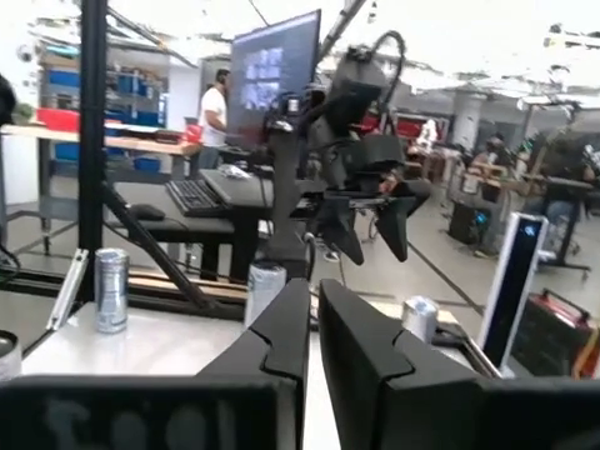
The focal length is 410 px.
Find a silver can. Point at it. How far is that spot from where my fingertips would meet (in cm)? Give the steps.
Where the fingertips would meet: pixel (316, 296), depth ≈ 10.9 cm
Silver can: pixel (419, 308), depth ≈ 61.3 cm
Ahead = object depth - fingertip depth = 61.3 - 10.9 = 50.4 cm
Right of the fingertips ≈ 20.6 cm
Down from the fingertips ≈ 10.4 cm
Total distance = sqrt(ahead^2 + right^2 + down^2) = sqrt(50.4^2 + 20.6^2 + 10.4^2) = 55.4 cm
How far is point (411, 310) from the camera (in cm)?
61.9
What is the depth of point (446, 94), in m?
4.670
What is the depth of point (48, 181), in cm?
313.4
